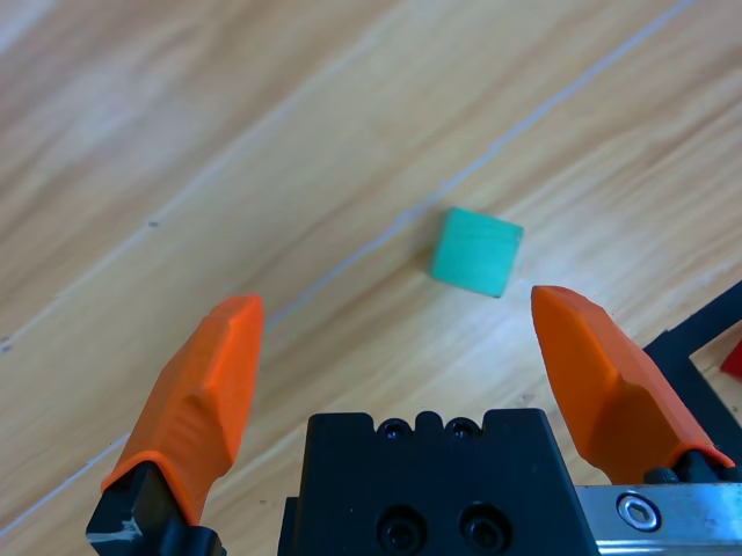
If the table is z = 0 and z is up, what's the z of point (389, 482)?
22.0 cm
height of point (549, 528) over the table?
22.7 cm
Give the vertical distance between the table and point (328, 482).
22.0 cm
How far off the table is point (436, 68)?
0.0 cm
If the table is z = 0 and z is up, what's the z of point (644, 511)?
21.9 cm
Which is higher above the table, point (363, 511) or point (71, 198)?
point (363, 511)
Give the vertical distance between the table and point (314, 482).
22.0 cm
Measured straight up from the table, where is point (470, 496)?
22.2 cm
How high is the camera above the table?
28.7 cm
